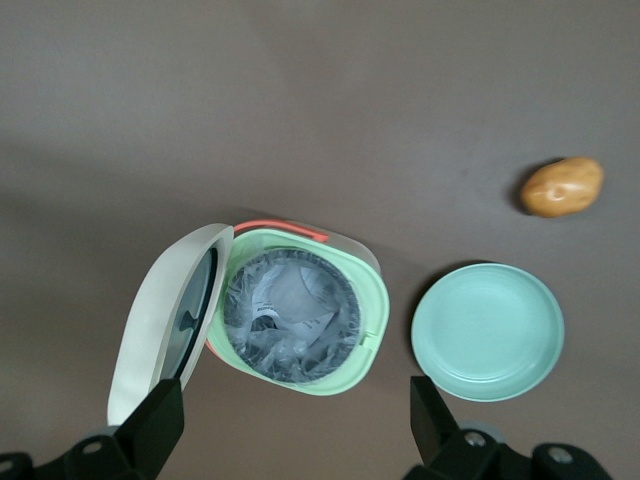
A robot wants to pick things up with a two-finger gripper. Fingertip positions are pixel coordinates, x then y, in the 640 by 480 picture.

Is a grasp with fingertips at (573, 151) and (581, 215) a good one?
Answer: Yes

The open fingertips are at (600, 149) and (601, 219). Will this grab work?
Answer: No

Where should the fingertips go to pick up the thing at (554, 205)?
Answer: [[548, 156], [566, 220]]

